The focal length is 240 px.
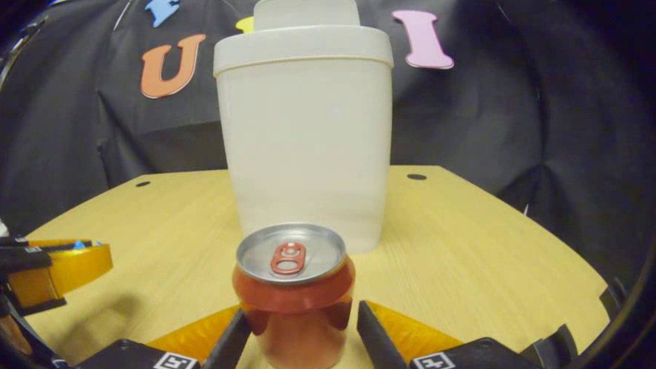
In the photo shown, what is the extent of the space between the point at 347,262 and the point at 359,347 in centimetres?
10.0

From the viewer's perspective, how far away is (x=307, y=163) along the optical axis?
0.245 meters

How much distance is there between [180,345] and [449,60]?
0.921 metres

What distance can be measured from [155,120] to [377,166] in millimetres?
900

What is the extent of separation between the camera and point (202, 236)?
320mm

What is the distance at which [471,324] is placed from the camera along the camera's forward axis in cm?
14.8

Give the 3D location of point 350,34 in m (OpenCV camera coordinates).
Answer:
(0.028, -0.174, 0.193)

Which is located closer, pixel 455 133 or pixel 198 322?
pixel 198 322

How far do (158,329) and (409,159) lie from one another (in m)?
0.780

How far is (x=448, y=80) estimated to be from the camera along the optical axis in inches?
25.01

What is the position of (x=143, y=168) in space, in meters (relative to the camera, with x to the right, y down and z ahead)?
(-0.781, -0.100, 0.777)

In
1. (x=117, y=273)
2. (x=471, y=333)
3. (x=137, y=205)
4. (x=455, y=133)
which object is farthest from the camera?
(x=455, y=133)

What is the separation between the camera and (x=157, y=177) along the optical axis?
2.414ft

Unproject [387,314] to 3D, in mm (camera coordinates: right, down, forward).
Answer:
(37, 85, 116)

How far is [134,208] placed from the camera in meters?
0.428

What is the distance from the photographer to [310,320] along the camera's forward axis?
0.094 meters

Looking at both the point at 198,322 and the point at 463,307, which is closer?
the point at 198,322

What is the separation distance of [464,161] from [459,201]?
37.3 cm

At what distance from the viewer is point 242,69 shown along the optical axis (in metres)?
0.206

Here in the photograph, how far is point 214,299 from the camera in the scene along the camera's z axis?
190 mm

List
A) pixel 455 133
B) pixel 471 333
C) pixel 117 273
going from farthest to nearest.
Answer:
pixel 455 133
pixel 117 273
pixel 471 333

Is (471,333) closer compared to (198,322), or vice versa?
(198,322)

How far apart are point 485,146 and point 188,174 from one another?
1060 millimetres
